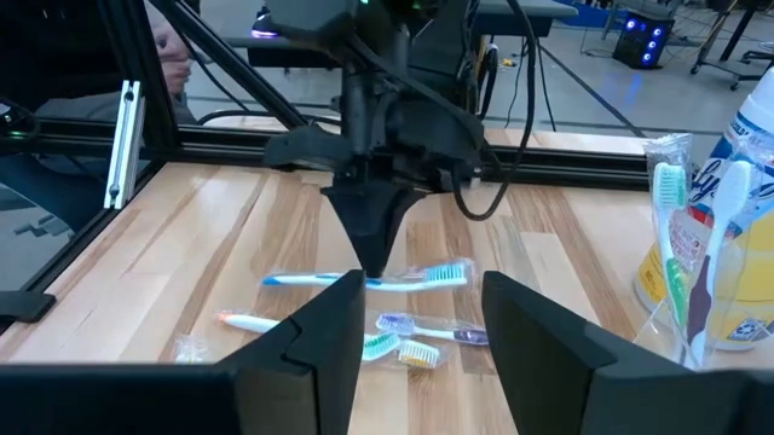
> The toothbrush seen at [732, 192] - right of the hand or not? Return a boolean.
true
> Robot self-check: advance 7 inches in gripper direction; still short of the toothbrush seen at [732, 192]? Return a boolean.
false
